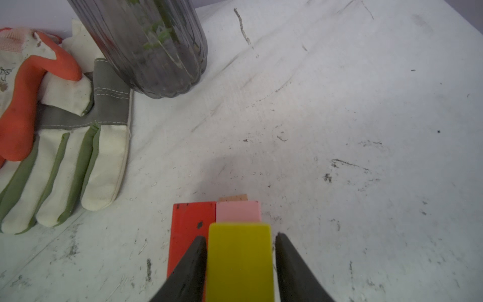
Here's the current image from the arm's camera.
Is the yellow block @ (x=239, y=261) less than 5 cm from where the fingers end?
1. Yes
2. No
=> 1.
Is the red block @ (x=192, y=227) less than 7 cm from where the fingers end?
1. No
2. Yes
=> 2.
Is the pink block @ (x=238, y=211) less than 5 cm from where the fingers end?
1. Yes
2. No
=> 1.
